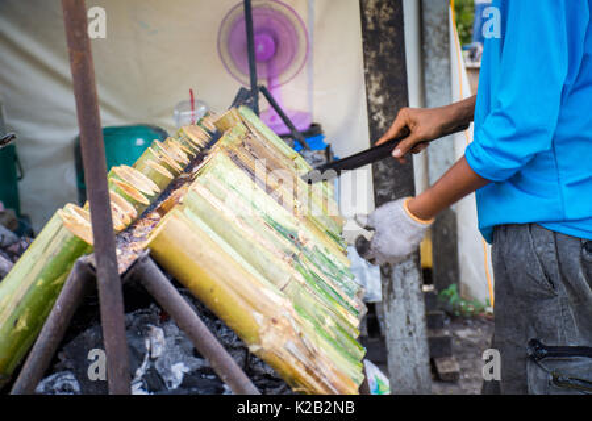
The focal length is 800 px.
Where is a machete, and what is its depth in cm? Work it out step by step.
Pixel: (362, 158)
Endpoints: (303, 179), (467, 124)
Span in the image = √((467 − 303)² + (179 − 124)²) = 173 px
True span ≈ 40.0 cm
Distance = focal length × true span ÷ span in the image = 800 × 40.0 ÷ 173 = 185.0 cm
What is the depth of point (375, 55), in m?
2.16
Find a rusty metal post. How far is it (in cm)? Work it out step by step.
Pixel: (192, 325)
Endpoints: (137, 261), (250, 394)
Span in the image = √((250 − 137)² + (394 − 261)²) = 175 px
True span ≈ 27.0 cm
Distance = focal length × true span ÷ span in the image = 800 × 27.0 ÷ 175 = 123.4 cm
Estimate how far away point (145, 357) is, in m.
1.39
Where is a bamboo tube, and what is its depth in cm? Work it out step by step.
Pixel: (245, 304)
Endpoints: (161, 225), (355, 391)
Span in the image = √((355 − 161)² + (391 − 225)²) = 255 px
True span ≈ 40.5 cm
Distance = focal length × true span ÷ span in the image = 800 × 40.5 ÷ 255 = 127.1 cm
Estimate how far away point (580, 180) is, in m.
1.53
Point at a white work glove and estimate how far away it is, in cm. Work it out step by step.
Pixel: (392, 233)
Endpoints: (365, 258), (412, 215)
Span in the image = √((412 − 365)² + (258 − 215)²) = 64 px
True span ≈ 14.5 cm
Distance = focal length × true span ÷ span in the image = 800 × 14.5 ÷ 64 = 181.2 cm
